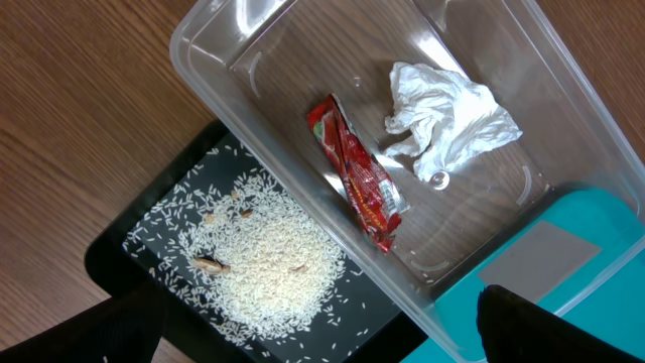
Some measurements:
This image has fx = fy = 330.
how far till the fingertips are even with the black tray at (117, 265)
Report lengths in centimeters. about 16.3 cm
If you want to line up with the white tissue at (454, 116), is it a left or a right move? right
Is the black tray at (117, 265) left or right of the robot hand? left
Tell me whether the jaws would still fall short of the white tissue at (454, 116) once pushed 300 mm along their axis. no
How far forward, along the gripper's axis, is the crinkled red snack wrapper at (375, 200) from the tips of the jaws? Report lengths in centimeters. about 18.3 cm
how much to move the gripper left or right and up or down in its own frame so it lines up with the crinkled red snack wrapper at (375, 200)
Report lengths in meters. 0.045 m to the right / 0.069 m down
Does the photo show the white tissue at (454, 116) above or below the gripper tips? above
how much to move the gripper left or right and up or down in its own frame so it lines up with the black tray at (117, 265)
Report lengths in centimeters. 19.0 cm to the left / 12.8 cm down
